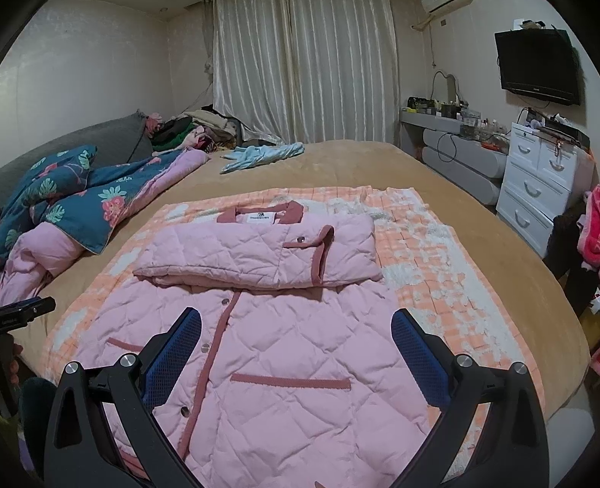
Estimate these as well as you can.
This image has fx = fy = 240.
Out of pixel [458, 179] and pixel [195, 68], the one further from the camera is pixel [195, 68].
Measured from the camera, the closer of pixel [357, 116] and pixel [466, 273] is pixel [466, 273].
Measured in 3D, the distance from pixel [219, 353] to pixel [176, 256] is 0.23 m.
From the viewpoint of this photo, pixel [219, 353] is 0.28 m away.
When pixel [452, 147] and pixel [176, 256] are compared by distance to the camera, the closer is pixel [176, 256].
